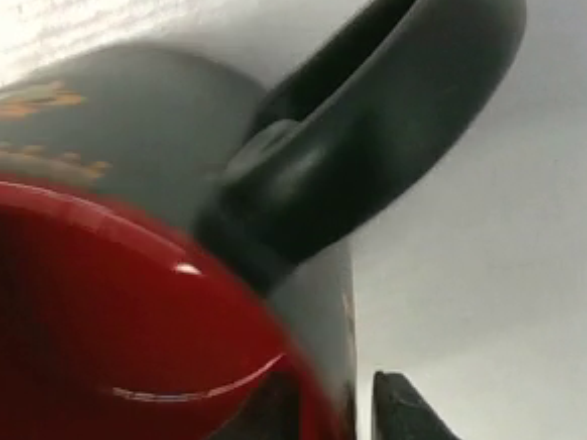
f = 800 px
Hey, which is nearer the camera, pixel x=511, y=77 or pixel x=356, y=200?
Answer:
Pixel x=356, y=200.
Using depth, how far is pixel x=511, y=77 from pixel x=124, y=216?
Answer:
13.5 cm.
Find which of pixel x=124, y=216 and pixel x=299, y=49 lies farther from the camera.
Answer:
Pixel x=299, y=49.
